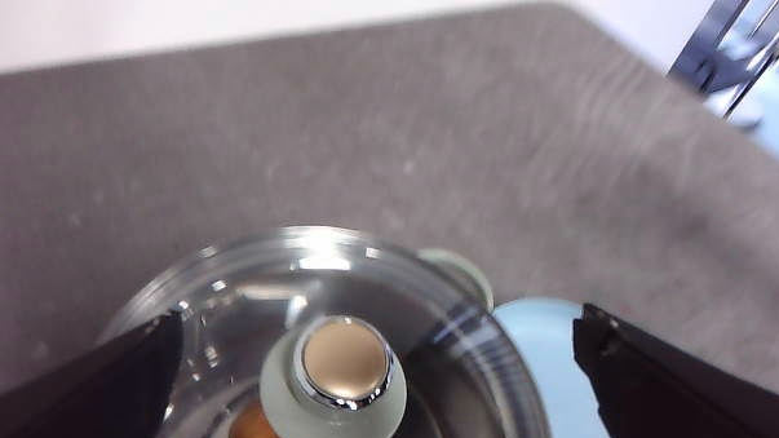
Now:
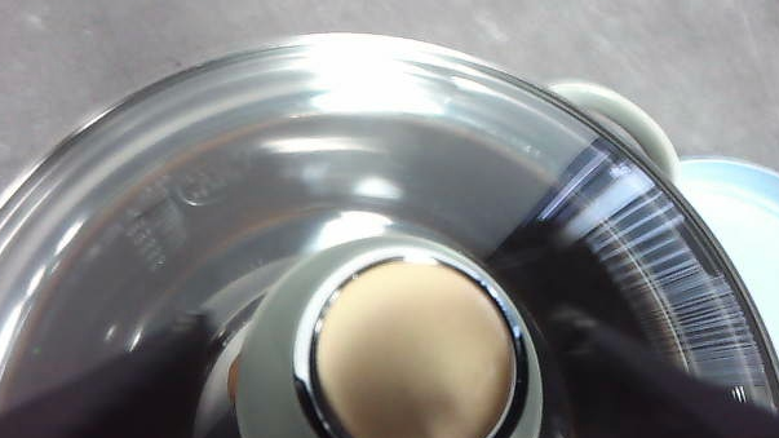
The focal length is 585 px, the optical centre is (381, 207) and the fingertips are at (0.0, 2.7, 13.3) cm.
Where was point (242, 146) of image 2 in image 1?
[237, 291]
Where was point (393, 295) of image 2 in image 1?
[334, 335]
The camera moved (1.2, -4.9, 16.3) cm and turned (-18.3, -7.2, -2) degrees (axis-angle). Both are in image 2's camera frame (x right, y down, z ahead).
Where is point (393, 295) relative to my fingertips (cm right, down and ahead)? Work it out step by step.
Same point in image 1: (334, 335)
Lens distortion: small
Without the rotation = (334, 335) rotated by (18.3, 7.2, 2) degrees = (407, 145)
Shift in y = 145 - 295 = -150 px
Pixels from centre = 145 - 207 = -62 px
Depth = (focal length * move down - pixels from centre * move ahead) / shift = (585 * (-4.9) - (-62) * 16.3) / (-150) = (-2866.5 - (-1010.6)) / (-150) = -1855.9 / (-150) = 12.4 cm
Right of the camera = (x - centre x) * depth / focal length = (393 - 381) * 12.4 / 585 = 0.3 cm
Down from the camera = (y - centre y) * depth / focal length = (295 - 207) * 12.4 / 585 = 1.9 cm
From the fingertips = (right, down, depth) - fingertips = (0.3, 1.9, 12.4) - (0.0, 2.7, 13.3) = (0.3, -0.8, -0.9) cm
Would closing now pinch that exact spot? maybe
